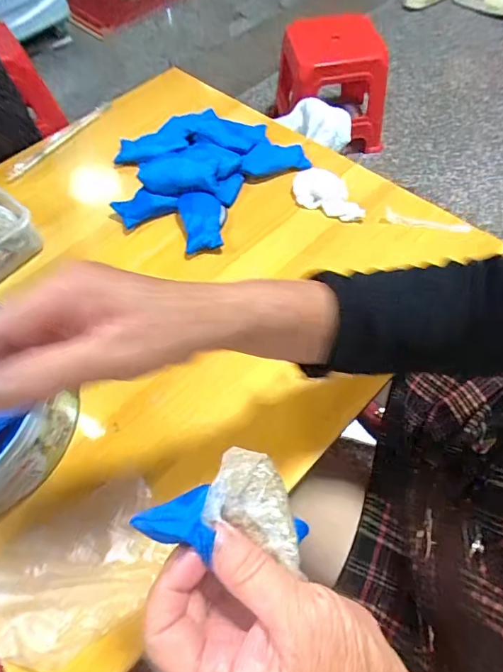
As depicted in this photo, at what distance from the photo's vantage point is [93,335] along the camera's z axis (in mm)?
194

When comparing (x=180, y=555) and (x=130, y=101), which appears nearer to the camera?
(x=180, y=555)

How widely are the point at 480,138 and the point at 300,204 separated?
117.2cm

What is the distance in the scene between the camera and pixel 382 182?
530mm

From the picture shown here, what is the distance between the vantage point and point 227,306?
22.7cm

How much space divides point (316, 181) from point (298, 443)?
32.4 centimetres

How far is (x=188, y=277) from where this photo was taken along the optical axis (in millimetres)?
488

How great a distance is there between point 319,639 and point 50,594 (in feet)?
0.818

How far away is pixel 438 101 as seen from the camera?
1.469 m

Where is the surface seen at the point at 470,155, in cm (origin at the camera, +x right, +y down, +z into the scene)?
(67.6, -55.7, 130.7)

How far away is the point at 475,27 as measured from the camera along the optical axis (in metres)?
1.689

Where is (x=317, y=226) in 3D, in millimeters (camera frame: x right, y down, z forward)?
(79, -133, 510)

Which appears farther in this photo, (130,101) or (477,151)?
(477,151)

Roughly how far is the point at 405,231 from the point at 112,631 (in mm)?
475

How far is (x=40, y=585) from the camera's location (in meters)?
0.332

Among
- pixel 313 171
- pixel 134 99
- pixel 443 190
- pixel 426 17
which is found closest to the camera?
pixel 313 171

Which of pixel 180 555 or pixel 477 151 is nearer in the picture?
pixel 180 555

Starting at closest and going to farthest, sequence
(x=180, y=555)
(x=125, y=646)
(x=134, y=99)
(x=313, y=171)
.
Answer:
1. (x=180, y=555)
2. (x=125, y=646)
3. (x=313, y=171)
4. (x=134, y=99)

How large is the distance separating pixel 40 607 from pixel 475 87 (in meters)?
1.861

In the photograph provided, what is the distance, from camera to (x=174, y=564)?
0.197 m

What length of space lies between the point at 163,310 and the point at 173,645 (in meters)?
0.147

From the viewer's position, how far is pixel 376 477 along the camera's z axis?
443mm

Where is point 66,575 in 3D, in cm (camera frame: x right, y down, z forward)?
(-14.7, 18.9, 33.6)
